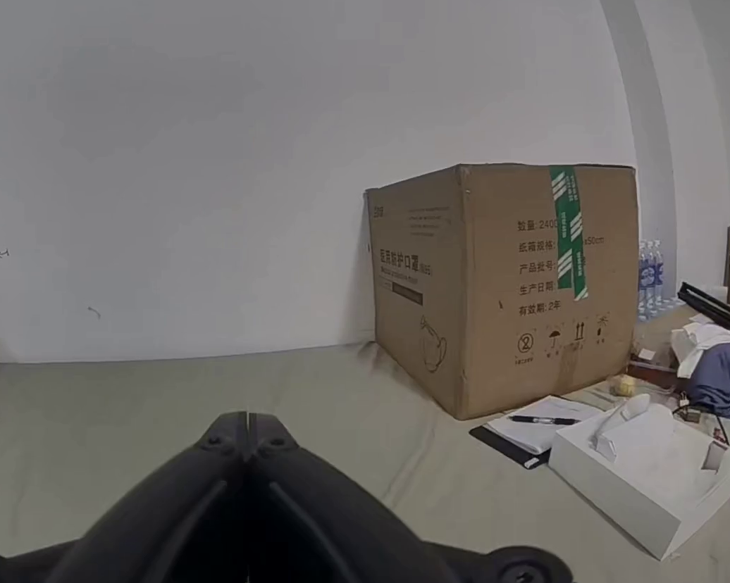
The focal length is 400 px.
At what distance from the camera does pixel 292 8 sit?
1125 millimetres

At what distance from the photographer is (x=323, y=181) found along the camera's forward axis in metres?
1.248

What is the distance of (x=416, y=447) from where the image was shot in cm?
70.1

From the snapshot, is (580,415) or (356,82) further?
(356,82)

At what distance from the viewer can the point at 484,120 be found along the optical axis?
54.12 inches

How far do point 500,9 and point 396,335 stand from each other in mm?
1341

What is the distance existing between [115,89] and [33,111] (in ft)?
1.032

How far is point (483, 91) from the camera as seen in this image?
1.360 metres

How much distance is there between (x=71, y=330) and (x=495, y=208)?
127.5 centimetres

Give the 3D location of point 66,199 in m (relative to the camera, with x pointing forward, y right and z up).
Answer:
(0.999, -0.934, 0.286)

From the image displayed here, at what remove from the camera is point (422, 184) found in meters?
0.880

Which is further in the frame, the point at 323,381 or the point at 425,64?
the point at 425,64

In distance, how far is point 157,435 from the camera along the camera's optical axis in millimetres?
689

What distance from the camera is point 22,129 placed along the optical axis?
903mm

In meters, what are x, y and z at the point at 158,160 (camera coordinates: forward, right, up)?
(1.077, -0.628, 0.408)

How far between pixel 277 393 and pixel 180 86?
3.209ft

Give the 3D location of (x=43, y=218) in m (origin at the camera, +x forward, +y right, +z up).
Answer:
(0.981, -1.021, 0.223)

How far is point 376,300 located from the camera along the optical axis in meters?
1.325

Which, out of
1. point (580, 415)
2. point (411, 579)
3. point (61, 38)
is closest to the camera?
point (411, 579)

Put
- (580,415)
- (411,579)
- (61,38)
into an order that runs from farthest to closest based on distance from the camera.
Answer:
(61,38)
(580,415)
(411,579)

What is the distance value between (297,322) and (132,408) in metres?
0.611

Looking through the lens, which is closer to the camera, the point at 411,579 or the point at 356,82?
the point at 411,579

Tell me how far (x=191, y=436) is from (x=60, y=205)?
2.932 ft
